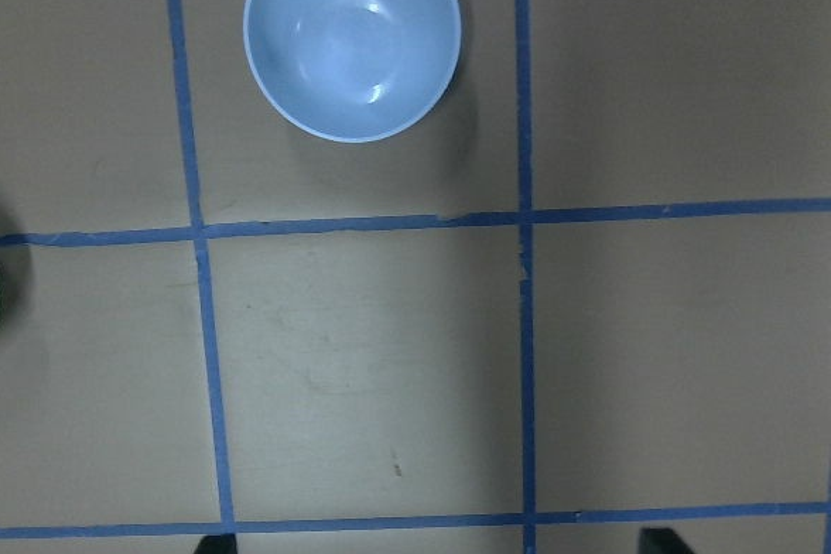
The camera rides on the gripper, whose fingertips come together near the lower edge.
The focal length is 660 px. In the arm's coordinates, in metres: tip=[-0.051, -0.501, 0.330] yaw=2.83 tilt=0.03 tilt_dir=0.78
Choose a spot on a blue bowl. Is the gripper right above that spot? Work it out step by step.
Blue bowl: at (352, 47)
Going straight down, the gripper lands at: (407, 324)
Error right in the picture ≈ -0.035 m
Error up in the picture ≈ 0.198 m
Picture right, in the arm's axes = (cos(yaw), sin(yaw)) = (cos(2.83), sin(2.83)) = (-0.952, 0.307)
Picture up, in the arm's axes = (-sin(yaw), cos(yaw)) = (-0.307, -0.952)
Move = error right · picture right + error up · picture up = -0.035 · (-0.952, 0.307) + 0.198 · (-0.307, -0.952) = (-0.027, -0.199) m
Target = tip + move = (-0.051, -0.501) + (-0.027, -0.199) = (-0.078, -0.700) m
Length of the move = √((-0.027)² + (-0.199)²) = 0.201 m
Lined up (within 0.02 m)? 0.201 ≥ 0.02, so no
